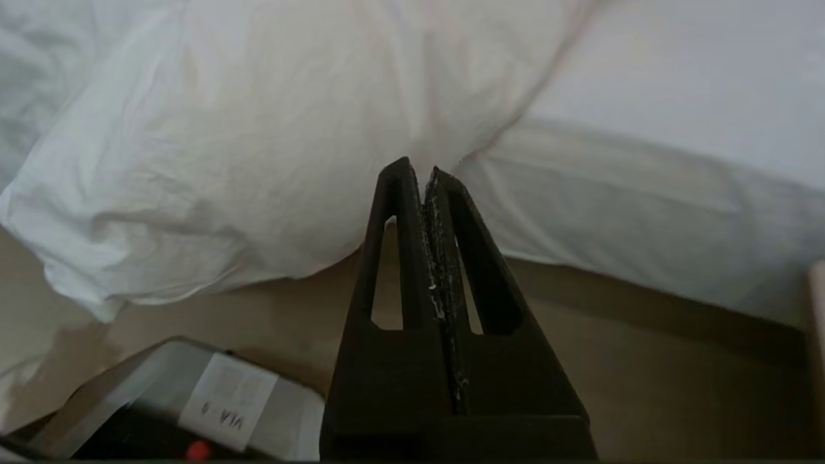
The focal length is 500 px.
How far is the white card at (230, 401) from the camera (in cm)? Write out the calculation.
Real span ≈ 10.2 cm
Edge pixels: (195, 385), (260, 415)
Apparent span = √((260 - 195)² + (415 - 385)²) = 72 px
Depth = focal length · real span / apparent span = 500 · 10.2 / 72 = 70.8 cm
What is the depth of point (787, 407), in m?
0.824
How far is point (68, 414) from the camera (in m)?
0.718
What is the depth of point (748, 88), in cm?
45.9
